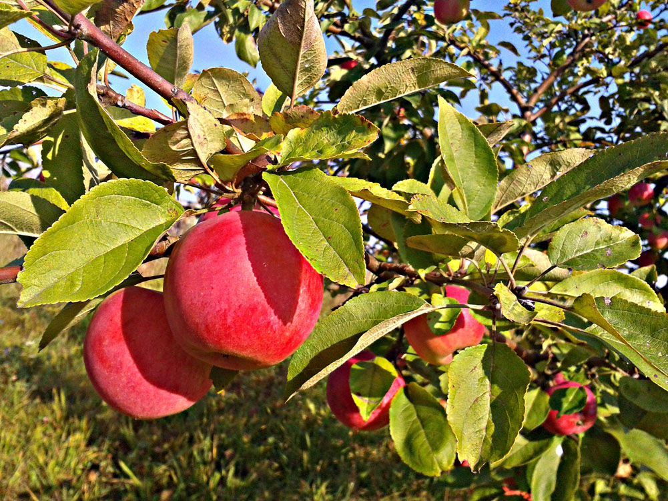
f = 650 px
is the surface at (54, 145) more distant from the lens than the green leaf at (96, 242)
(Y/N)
Y
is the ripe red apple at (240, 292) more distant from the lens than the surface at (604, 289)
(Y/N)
N
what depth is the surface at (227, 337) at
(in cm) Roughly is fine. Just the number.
31
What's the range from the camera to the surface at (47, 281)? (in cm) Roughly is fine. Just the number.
27
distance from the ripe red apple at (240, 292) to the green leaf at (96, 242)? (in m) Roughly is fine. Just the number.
0.07
